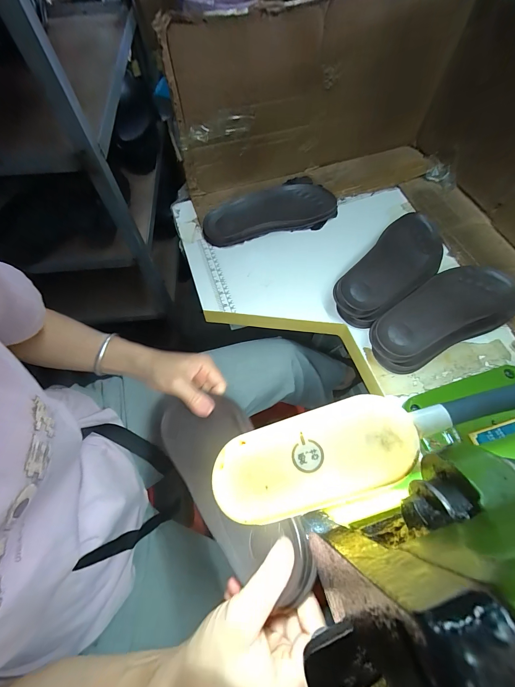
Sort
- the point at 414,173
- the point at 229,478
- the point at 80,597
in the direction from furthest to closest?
1. the point at 414,173
2. the point at 80,597
3. the point at 229,478

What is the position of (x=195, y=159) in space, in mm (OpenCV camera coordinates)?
(-112, -331, 522)

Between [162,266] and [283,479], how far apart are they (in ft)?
2.715

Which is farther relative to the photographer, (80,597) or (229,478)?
(80,597)

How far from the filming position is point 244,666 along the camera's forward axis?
0.600ft

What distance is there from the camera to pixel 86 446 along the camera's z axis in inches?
15.37

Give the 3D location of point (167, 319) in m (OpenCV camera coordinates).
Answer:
(-0.274, -0.073, 0.887)

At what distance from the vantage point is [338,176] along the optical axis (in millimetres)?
582

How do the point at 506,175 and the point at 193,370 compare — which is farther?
the point at 506,175

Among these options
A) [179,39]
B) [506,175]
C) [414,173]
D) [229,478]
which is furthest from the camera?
[414,173]

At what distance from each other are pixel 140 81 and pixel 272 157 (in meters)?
0.573

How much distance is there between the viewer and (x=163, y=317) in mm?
864

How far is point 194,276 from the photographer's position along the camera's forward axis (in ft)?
1.627

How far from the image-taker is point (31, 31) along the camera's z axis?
34.0cm

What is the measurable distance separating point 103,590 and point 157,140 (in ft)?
3.210

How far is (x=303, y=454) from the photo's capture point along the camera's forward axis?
113 millimetres

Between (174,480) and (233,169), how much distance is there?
0.585m

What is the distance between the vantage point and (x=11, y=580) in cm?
23.0

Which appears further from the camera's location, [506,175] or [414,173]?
[414,173]

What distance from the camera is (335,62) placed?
17.50 inches

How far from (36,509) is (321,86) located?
70.2 cm

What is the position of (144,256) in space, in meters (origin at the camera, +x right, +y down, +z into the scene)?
(-0.245, -0.188, 0.633)

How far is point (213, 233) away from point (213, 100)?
24.9 cm
